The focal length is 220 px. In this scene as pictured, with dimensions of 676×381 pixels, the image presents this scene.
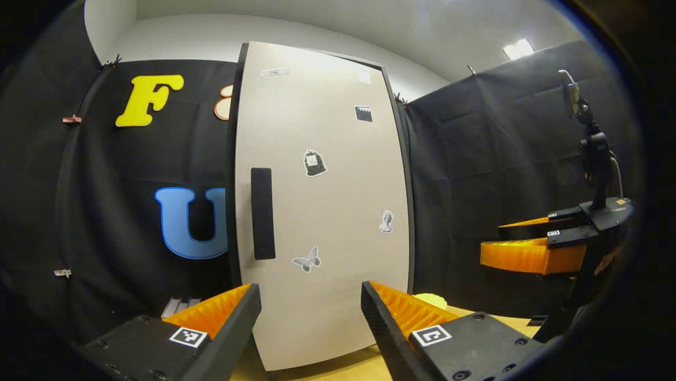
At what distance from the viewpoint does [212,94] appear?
75.5 cm

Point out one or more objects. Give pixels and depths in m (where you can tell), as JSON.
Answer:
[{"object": "black vertical handle", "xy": [262, 213]}, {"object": "tall pale cabinet door", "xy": [324, 207], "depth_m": 0.368}]

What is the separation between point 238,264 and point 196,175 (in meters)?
0.572

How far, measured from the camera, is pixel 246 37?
0.901 meters

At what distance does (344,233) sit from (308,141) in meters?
0.194

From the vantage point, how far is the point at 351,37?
4.217 ft

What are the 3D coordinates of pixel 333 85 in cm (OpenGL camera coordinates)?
(-0.2, 25.6, -42.0)

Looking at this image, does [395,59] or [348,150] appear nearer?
[348,150]

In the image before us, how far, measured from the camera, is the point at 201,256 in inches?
25.22

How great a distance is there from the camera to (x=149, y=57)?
595mm

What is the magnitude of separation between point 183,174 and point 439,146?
4.436 feet

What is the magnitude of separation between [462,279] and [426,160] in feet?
2.790

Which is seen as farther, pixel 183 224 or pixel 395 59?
pixel 395 59

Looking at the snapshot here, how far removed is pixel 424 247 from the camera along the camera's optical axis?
1.249 meters

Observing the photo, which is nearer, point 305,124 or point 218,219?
point 305,124

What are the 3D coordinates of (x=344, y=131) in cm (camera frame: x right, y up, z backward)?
(1.5, 13.0, -41.2)

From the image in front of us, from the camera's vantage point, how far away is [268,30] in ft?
3.205

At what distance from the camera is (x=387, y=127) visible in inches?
18.58
